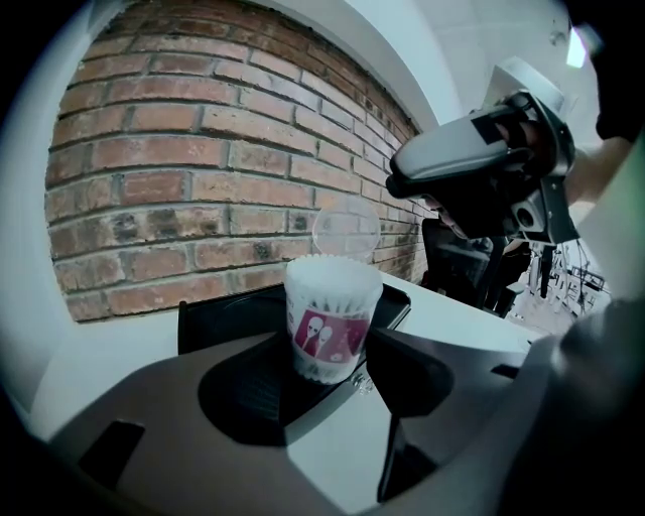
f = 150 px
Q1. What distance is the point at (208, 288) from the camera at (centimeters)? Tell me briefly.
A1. The depth of the point at (208, 288) is 23.5 cm.

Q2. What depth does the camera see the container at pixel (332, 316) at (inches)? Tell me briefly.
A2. Along the camera's viewing axis, the container at pixel (332, 316) is 2.5 in out.

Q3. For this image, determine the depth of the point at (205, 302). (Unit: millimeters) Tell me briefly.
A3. The point at (205, 302) sits 135 mm from the camera.

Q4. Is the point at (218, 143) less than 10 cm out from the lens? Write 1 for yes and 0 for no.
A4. 0

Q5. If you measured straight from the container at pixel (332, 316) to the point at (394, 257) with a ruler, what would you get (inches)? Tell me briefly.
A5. The straight-line distance between the container at pixel (332, 316) and the point at (394, 257) is 28.7 in.

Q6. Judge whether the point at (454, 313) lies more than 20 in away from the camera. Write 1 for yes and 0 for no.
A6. 0

